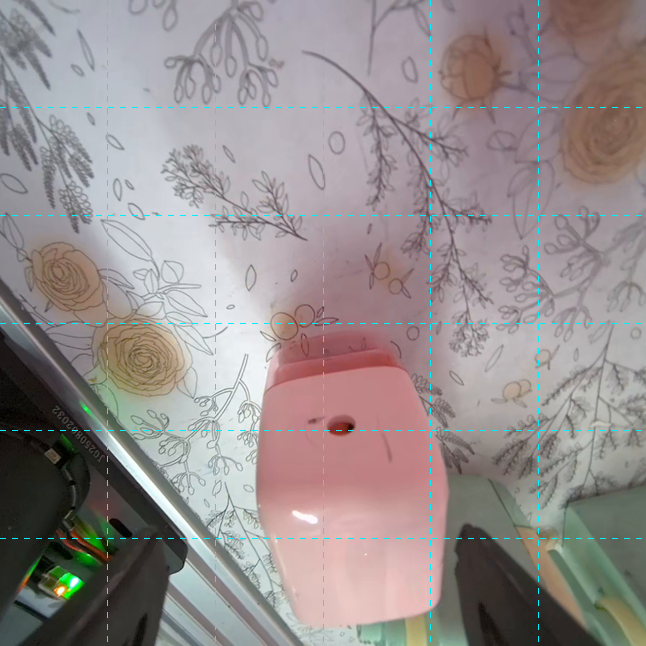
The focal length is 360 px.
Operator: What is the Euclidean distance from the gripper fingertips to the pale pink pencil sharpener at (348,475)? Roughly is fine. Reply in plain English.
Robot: About 17mm from the pale pink pencil sharpener at (348,475).
